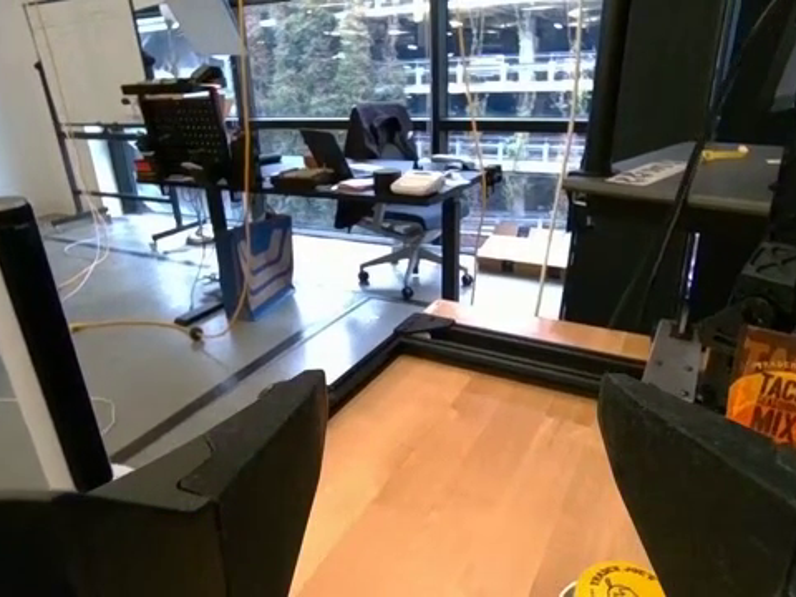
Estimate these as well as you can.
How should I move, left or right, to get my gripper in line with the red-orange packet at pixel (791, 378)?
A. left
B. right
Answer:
B
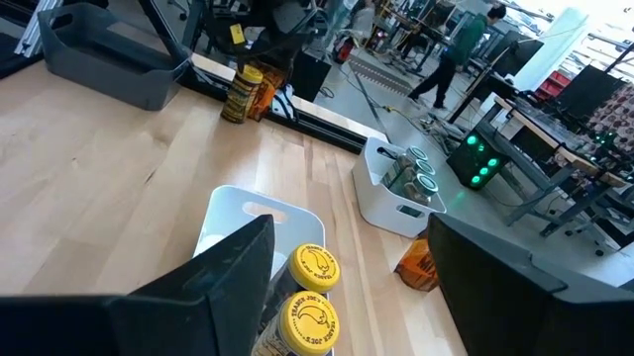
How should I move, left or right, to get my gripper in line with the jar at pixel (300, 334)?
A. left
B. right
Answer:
A
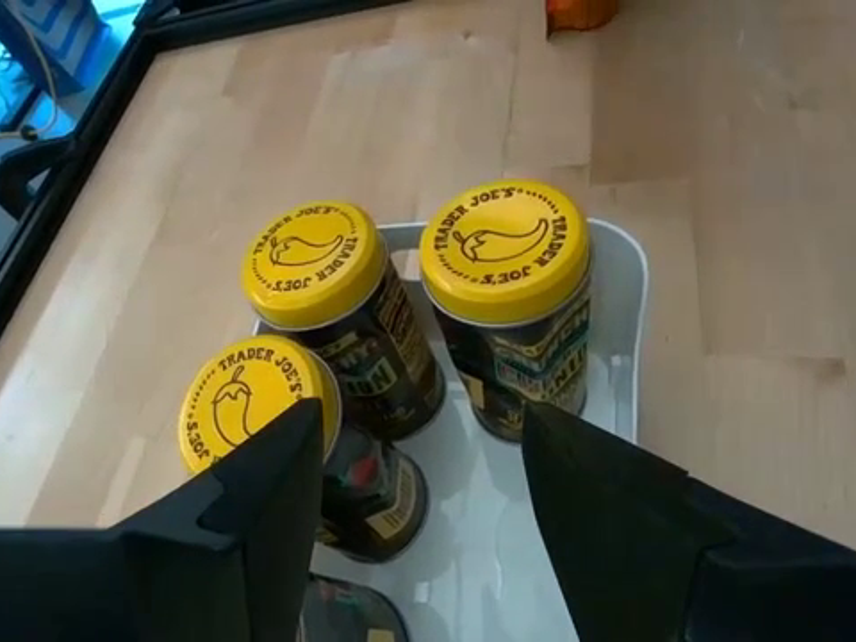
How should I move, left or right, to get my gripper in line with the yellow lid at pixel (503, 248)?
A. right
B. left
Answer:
A
